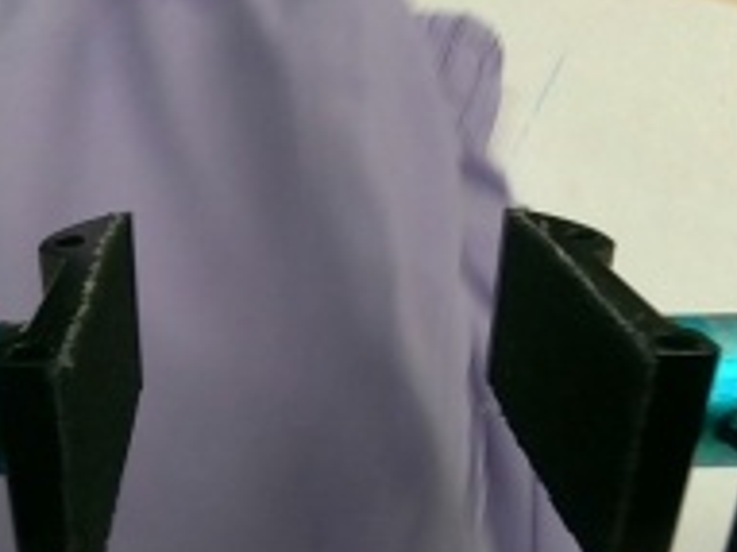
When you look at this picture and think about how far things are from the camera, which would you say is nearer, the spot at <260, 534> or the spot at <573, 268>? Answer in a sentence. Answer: Of the spot at <260, 534> and the spot at <573, 268>, the shallower in depth is the spot at <573, 268>.
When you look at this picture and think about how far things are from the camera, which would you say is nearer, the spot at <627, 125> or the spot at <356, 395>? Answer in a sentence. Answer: Of the spot at <627, 125> and the spot at <356, 395>, the shallower in depth is the spot at <356, 395>.
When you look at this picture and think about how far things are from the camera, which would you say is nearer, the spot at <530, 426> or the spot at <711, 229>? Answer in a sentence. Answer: Of the spot at <530, 426> and the spot at <711, 229>, the shallower in depth is the spot at <530, 426>.
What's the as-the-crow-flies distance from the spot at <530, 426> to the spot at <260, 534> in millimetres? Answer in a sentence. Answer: From the spot at <530, 426> to the spot at <260, 534> it is 66 mm.
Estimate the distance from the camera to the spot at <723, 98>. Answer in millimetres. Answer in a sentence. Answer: The depth at the spot at <723, 98> is 239 mm.
